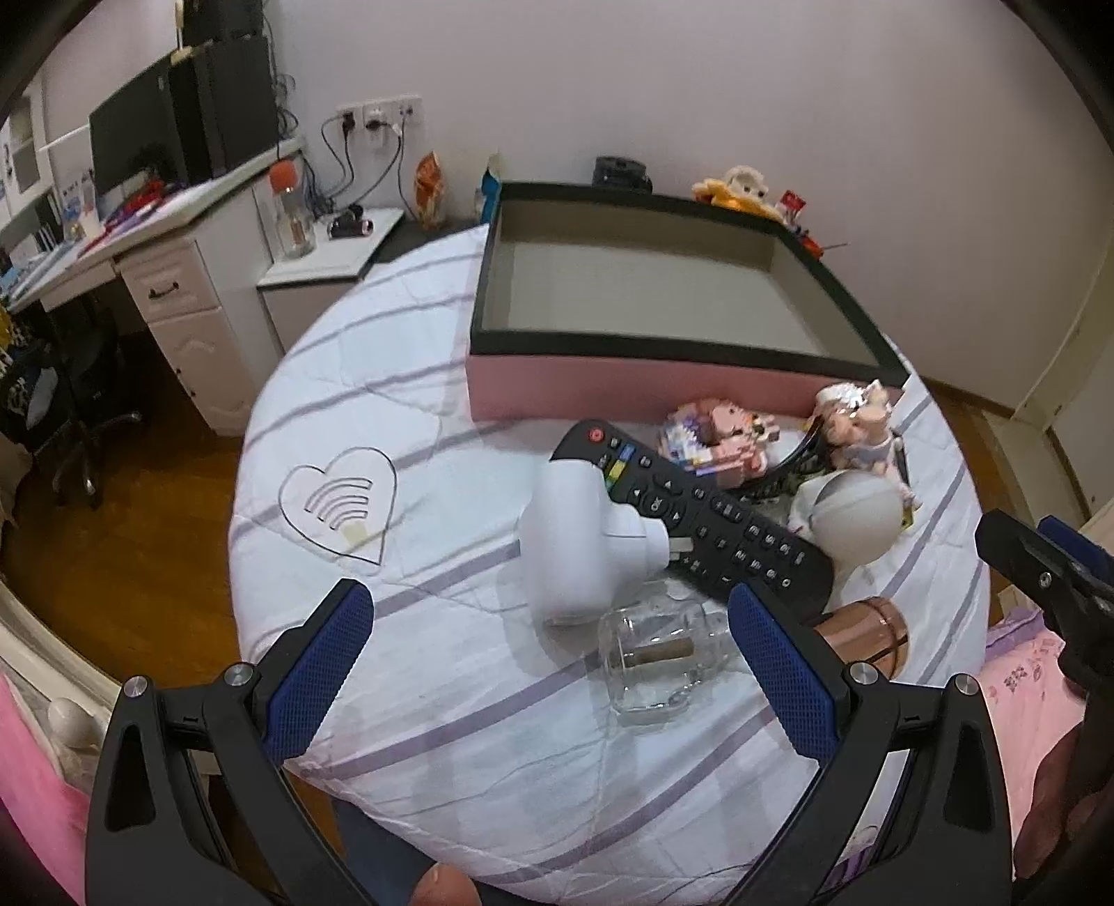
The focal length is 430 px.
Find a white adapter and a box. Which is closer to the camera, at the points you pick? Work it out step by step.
White adapter: pixel (590, 552), depth ~ 14.3 cm
Box: pixel (620, 306), depth ~ 30.1 cm
Depths: 14.3 < 30.1
Closer: white adapter
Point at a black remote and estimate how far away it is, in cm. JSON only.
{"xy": [736, 546], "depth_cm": 17.7}
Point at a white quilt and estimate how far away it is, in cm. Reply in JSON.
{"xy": [473, 731], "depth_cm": 13.8}
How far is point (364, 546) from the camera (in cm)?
18.1
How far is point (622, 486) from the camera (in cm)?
19.5
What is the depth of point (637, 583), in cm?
15.5
